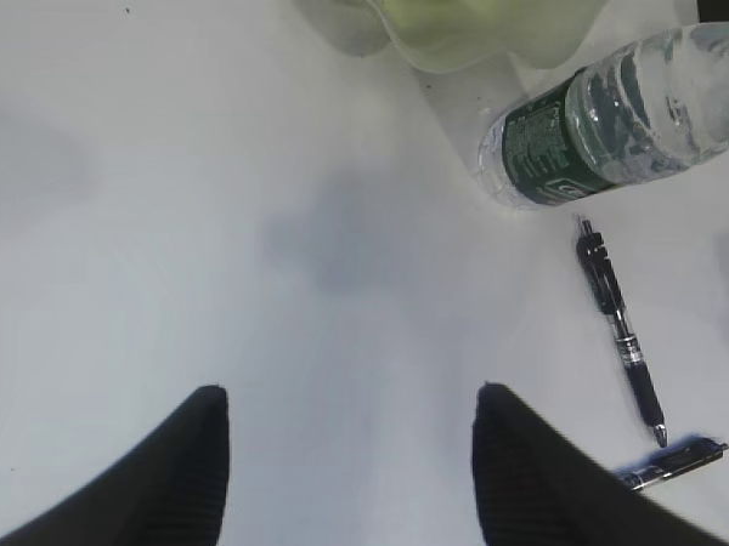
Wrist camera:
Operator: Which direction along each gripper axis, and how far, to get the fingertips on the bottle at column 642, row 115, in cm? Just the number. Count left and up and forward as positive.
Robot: -11.9, 4.4, 15.3
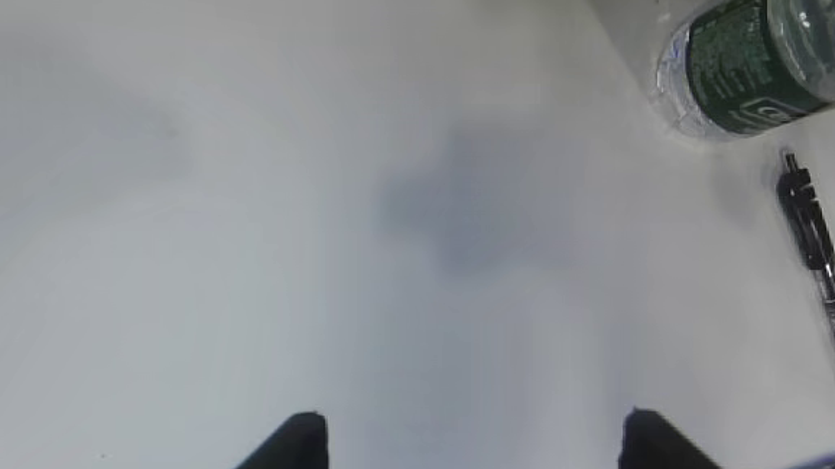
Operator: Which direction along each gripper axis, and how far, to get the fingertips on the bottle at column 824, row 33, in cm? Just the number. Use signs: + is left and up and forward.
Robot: -11.6, 6.3, 14.9
